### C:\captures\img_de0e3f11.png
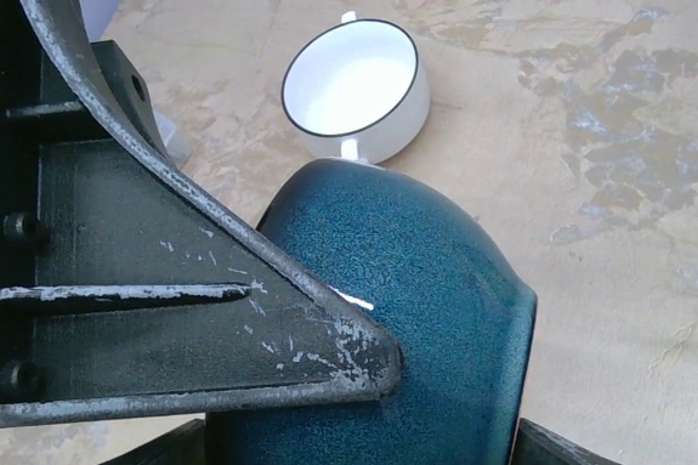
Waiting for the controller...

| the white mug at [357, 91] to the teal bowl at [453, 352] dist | 35.0 centimeters |
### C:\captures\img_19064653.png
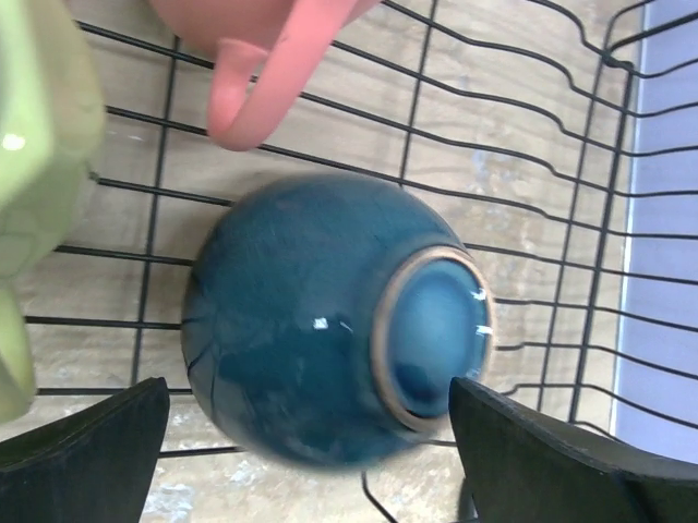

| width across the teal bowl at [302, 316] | 9.8 centimeters |
